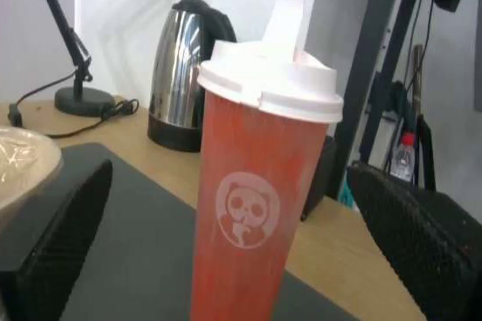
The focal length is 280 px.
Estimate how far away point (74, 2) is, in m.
1.027
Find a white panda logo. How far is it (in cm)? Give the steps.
Location: (248, 202)
Edge pixels: (216, 210), (279, 210)
Size in pixels = 279 - 216 = 63 px
Physical size: about 3.7 cm
Distance = focal length * physical size / size in pixels = 280 * 3.7 / 63 = 16.4 cm
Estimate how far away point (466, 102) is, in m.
2.050
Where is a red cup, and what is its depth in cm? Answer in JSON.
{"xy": [260, 155], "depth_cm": 15.1}
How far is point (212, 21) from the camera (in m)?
0.562
